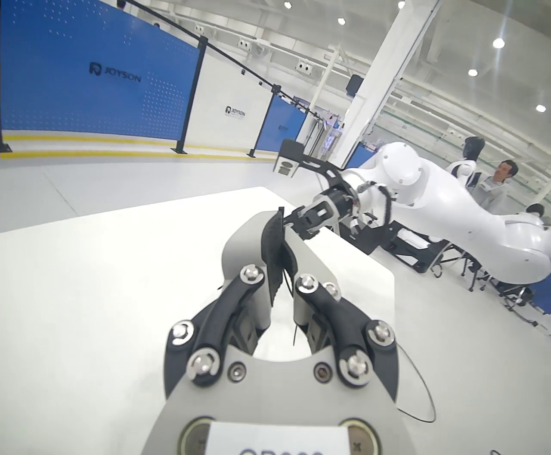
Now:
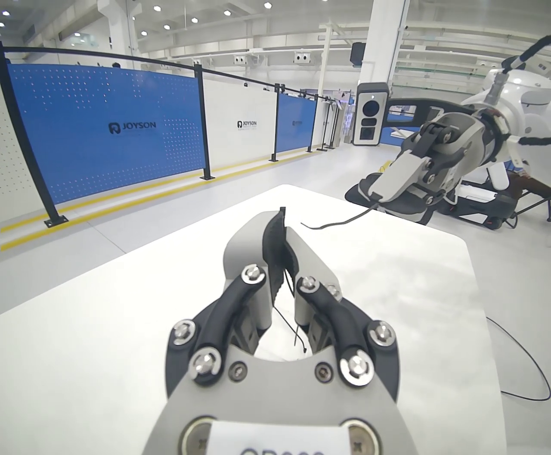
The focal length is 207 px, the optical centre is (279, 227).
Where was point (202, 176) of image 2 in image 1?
[173, 148]
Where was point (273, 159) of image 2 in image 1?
[250, 154]
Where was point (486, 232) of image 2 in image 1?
[413, 273]
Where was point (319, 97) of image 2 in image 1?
[309, 112]
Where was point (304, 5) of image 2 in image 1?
[321, 20]
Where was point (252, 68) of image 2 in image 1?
[254, 57]
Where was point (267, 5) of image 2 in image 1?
[288, 5]
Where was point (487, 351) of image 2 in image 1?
hidden
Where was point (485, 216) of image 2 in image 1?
[416, 260]
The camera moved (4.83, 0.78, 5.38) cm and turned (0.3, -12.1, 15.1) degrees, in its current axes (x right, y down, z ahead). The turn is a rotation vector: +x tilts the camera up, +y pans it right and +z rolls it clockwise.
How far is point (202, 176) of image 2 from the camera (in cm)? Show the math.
In image 1: (173, 148)
Lens distortion: small
With the camera's turn undone = (173, 148) rotated by (-0.3, 12.1, -15.1) degrees = (208, 178)
Disparity in x = 208 − 202 = 6 px, too small to triangulate
Estimated depth ≈ 250.4 cm
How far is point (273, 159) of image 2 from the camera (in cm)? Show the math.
In image 1: (250, 154)
Lens distortion: small
With the camera's turn undone = (250, 154) rotated by (-0.3, 12.1, -15.1) degrees = (276, 161)
Disparity in x = 276 − 273 = 3 px, too small to triangulate
Estimated depth ≈ 353.2 cm
